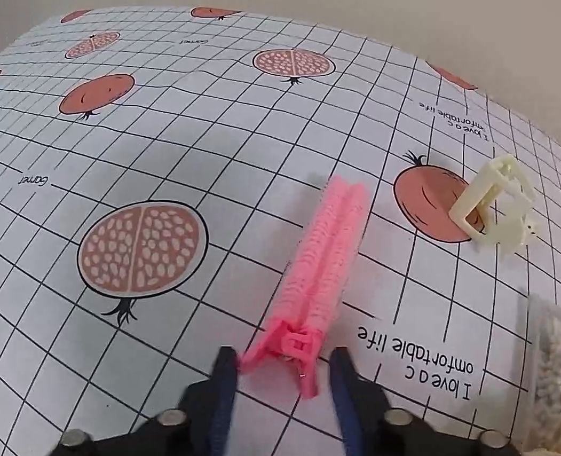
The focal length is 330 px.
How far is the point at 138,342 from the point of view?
133mm

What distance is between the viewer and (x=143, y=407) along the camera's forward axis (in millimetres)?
116

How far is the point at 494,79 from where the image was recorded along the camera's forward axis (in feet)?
1.031

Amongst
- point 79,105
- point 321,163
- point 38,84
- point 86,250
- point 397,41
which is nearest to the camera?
point 86,250

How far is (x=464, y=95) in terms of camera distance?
0.278 meters

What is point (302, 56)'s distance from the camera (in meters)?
0.286

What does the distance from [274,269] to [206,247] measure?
0.119ft

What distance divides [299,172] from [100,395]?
6.39 inches

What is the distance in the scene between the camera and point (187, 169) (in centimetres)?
19.2

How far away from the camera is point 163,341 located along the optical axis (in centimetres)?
13.4

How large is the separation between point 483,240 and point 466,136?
115 millimetres

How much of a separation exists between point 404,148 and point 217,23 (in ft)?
0.894

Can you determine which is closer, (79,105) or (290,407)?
(290,407)

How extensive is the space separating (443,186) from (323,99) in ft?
0.371

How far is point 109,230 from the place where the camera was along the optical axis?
0.165 m

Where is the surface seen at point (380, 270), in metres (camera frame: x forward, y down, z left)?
(0.162, 0.021, -0.052)

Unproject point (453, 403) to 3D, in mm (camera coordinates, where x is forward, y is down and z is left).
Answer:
(124, 81, -84)

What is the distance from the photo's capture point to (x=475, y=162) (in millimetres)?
223

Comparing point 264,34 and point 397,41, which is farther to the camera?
point 397,41

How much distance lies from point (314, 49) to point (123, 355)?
31.3 centimetres

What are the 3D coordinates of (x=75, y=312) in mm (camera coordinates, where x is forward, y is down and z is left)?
(137, 39, 103)

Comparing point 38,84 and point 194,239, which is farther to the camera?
point 38,84

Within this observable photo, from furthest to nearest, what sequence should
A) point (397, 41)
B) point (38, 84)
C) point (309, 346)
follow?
1. point (397, 41)
2. point (38, 84)
3. point (309, 346)
